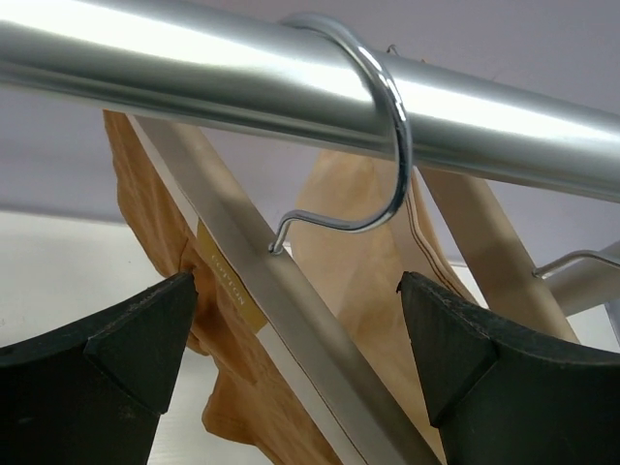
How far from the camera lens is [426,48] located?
0.953 ft

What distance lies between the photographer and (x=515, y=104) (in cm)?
7.6

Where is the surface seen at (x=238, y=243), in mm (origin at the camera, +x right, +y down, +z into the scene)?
(-24, 2, 123)

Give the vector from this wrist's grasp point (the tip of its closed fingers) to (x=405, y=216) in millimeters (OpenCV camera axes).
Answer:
(63, -29, 84)

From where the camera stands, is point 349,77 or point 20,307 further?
point 20,307

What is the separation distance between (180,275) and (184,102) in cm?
8.8

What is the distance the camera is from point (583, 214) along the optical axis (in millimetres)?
505

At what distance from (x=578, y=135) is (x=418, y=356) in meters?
0.08

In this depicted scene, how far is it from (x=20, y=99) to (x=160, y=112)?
365 mm

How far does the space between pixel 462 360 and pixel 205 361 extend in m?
0.42

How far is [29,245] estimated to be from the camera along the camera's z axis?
0.46 m

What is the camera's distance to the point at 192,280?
0.15 metres

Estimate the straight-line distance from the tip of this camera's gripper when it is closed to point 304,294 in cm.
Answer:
3.0

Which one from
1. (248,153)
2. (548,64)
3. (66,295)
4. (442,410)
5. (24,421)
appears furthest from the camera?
(66,295)

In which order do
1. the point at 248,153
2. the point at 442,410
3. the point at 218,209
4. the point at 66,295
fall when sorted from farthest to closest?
the point at 66,295, the point at 248,153, the point at 218,209, the point at 442,410

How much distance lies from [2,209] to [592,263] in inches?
23.76

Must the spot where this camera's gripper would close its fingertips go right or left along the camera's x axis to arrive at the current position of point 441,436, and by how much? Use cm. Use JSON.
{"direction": "right", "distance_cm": 4.3}

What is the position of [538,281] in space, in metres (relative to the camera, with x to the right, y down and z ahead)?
(0.093, 0.018, 0.155)

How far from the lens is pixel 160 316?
0.12 metres

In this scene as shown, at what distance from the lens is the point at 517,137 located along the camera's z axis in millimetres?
77

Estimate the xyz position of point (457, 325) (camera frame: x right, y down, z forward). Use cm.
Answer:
(3.6, 2.1, 9.3)

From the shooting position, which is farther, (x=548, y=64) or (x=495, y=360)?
(x=548, y=64)

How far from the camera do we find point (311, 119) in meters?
0.07

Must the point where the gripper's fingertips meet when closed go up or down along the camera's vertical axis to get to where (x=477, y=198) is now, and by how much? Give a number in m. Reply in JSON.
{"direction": "up", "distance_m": 0.034}

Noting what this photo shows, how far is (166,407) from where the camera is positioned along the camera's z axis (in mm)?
121

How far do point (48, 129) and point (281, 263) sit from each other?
362mm

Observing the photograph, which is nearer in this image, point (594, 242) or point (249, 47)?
point (249, 47)
